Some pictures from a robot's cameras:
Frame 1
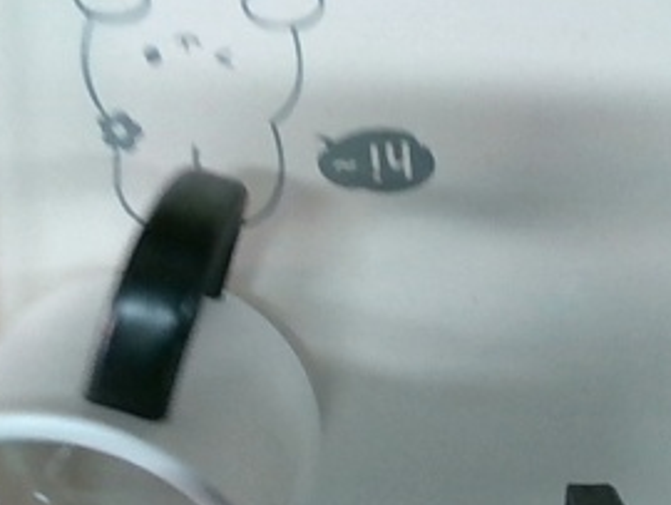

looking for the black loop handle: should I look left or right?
left

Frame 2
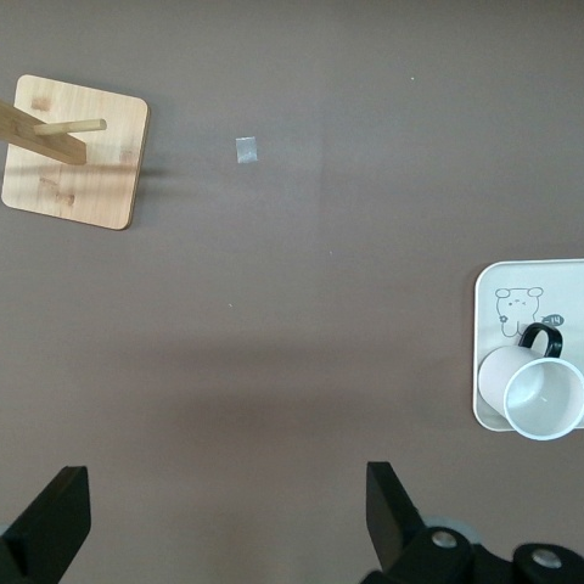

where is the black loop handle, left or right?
right

